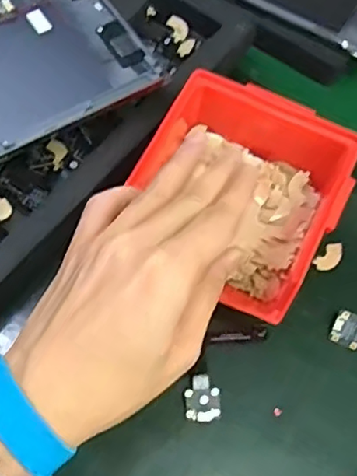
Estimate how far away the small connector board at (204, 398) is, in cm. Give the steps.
Endpoints: (202, 373), (202, 423)
Physical size ≈ 3.1 cm
Apparent size = 423 - 373 = 50 px
Focal length ≈ 590 px
Depth = focal length × physical size / apparent size = 590 × 3.1 / 50 = 36.6 cm
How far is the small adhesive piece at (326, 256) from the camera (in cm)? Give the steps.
Endpoints: (341, 243), (317, 272)
Physical size ≈ 2.6 cm
Apparent size = √((341 - 317)² + (272 - 243)²) = 38 px
Depth = focal length × physical size / apparent size = 590 × 2.6 / 38 = 40.4 cm
